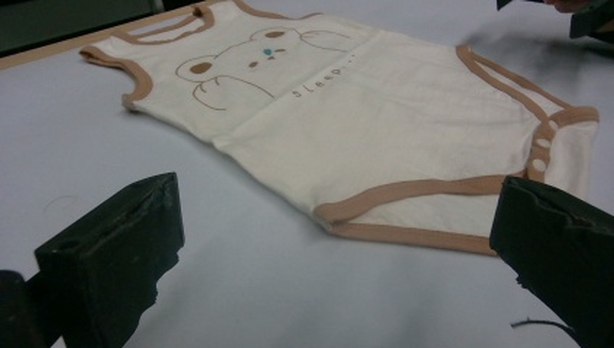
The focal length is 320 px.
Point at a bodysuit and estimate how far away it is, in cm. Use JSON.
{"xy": [377, 123], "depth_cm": 23.6}
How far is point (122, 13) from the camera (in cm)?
156.3
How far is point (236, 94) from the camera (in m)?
0.269
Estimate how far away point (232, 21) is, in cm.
40.8
